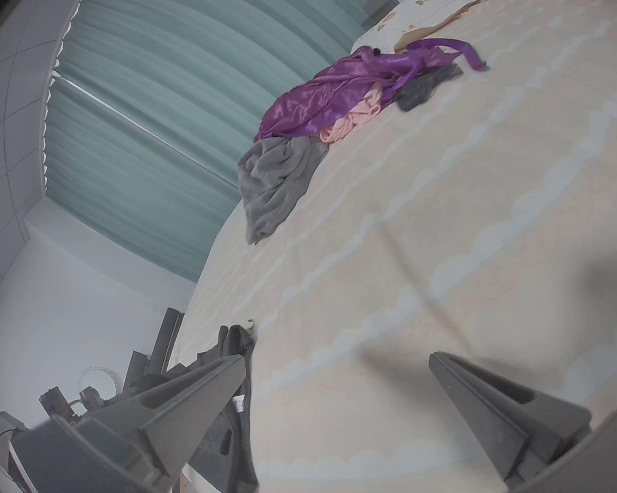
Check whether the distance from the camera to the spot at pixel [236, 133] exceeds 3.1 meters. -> no
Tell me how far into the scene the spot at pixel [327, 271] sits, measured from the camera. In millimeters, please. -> Roughly 181 millimeters.
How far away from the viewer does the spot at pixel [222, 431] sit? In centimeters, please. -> Depth: 17.3 centimeters.
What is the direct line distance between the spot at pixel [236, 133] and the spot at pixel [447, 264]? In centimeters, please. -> I get 167.8 centimeters.
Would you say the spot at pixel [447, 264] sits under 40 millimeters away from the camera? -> no
